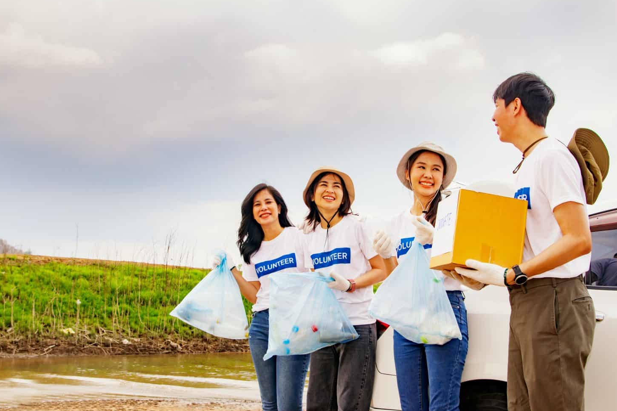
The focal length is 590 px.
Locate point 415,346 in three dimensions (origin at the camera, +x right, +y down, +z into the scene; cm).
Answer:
(53, 70, 294)

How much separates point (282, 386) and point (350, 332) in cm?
58

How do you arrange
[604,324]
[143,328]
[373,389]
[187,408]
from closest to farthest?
[604,324]
[373,389]
[187,408]
[143,328]

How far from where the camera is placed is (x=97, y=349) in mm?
11548

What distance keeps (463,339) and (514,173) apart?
92cm

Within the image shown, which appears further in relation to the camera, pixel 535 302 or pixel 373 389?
pixel 373 389

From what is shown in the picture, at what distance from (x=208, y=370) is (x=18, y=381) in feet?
9.51

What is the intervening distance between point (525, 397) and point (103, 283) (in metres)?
13.4

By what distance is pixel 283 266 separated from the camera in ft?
12.4

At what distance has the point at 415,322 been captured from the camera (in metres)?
2.75

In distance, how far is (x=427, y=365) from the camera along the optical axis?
114 inches

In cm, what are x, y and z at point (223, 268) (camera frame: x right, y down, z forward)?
(-59, 44, 411)

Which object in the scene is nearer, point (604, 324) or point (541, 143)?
point (541, 143)

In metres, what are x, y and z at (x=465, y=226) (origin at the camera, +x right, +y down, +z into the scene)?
(0.58, 0.08, 2.20)

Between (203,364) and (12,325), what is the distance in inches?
157

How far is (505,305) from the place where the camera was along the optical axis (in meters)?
2.99

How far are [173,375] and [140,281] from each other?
5.28 m

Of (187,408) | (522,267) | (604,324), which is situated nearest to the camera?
(522,267)

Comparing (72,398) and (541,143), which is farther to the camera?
(72,398)

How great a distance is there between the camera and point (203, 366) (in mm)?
10500

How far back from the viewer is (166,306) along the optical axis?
1379cm

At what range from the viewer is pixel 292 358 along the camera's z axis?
3.47 metres

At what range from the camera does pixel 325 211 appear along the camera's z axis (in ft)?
12.1
